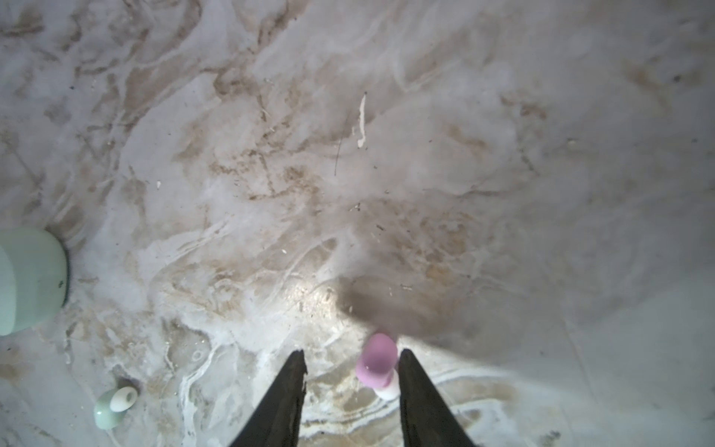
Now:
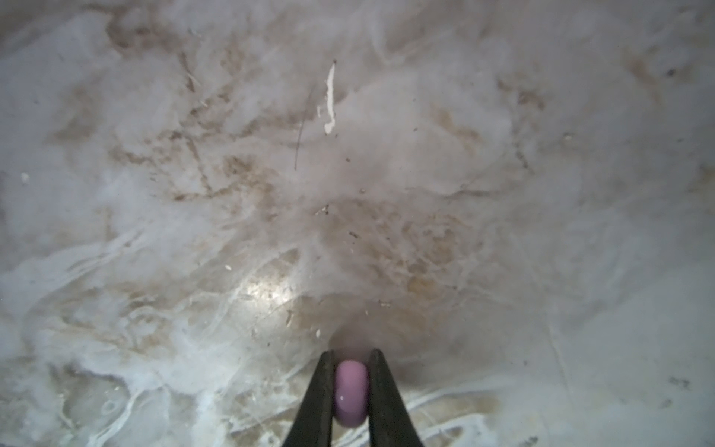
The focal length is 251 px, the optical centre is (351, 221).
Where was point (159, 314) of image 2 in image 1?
[234, 285]
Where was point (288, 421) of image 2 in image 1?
[325, 384]
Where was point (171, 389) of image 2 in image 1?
[239, 346]
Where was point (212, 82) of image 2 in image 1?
[278, 113]
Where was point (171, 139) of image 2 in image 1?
[249, 155]
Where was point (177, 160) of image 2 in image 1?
[253, 170]
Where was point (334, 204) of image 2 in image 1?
[364, 202]
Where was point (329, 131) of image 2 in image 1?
[360, 145]
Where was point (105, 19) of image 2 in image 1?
[213, 77]
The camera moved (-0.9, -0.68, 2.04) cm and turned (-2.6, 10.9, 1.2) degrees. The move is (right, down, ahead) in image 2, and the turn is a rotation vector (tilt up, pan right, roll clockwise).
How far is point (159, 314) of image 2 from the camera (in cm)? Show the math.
Same point in image 1: (234, 285)
Lens distortion: small
With the camera's turn undone = (234, 285) rotated by (2.6, -10.9, -1.2) degrees = (173, 283)
Disparity in y = 283 − 314 = -31 px
Pixels from centre = 283 − 221 = 62 px
Depth = (focal length × move down − pixels from centre × move ahead) ÷ disparity = (251 × (-0.68) − 62 × 2.04) ÷ (-31) = (-170.68 − 126.48) ÷ (-31) = -297.16 ÷ (-31) = 9.6 cm
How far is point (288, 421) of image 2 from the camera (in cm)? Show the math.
Same point in image 1: (325, 384)
Lens distortion: small, but non-square pixels can throw off triangulation
Depth by eye ≈ 10.5 cm
